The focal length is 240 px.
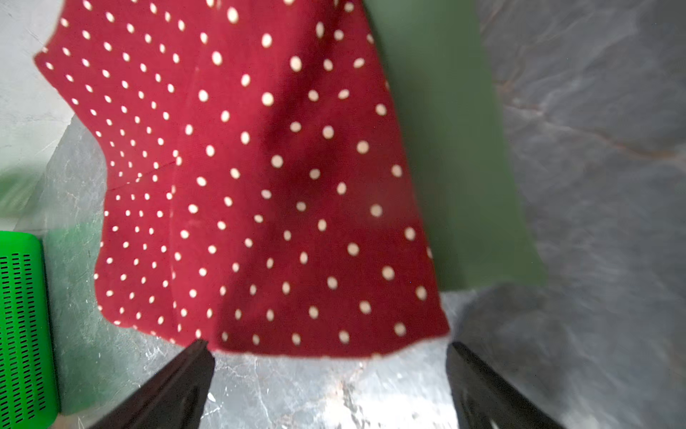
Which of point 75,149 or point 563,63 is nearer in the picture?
point 563,63

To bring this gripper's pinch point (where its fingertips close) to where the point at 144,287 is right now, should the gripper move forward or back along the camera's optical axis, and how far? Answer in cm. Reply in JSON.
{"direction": "forward", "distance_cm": 3.4}

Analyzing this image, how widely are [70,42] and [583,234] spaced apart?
0.785 ft

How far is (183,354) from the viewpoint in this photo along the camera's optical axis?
0.085m

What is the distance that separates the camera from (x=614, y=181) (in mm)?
75

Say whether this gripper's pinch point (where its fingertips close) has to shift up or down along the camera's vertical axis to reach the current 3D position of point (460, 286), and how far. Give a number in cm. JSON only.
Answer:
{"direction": "up", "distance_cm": 2.4}

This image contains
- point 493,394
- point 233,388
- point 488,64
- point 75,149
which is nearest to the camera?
point 493,394

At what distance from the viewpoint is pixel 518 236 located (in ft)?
0.283

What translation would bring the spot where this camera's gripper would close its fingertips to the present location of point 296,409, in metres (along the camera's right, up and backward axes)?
(-0.021, -0.058, -0.048)

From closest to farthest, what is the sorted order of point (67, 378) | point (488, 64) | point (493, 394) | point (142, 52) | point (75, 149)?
point (493, 394)
point (488, 64)
point (142, 52)
point (75, 149)
point (67, 378)

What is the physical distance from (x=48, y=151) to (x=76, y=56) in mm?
407

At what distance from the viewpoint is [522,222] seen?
0.281 ft

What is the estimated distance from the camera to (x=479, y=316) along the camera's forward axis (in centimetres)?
9.4

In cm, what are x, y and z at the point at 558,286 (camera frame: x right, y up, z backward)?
(7.8, -2.3, -8.2)

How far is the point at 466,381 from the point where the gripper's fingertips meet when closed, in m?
0.047

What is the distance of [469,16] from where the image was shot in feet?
0.294

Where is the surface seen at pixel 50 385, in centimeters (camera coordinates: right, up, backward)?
(-45.7, -26.1, -39.2)

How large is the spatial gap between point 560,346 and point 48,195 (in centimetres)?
62.4

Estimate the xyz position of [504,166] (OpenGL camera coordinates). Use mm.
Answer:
(63, 16, -87)

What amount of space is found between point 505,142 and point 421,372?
0.310 ft

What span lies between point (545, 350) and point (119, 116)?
22.1cm

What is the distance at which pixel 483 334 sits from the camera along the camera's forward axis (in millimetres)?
94

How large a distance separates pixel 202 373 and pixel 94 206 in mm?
320

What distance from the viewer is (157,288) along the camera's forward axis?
0.412 feet

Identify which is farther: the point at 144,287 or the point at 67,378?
the point at 67,378

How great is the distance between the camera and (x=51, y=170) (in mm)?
373
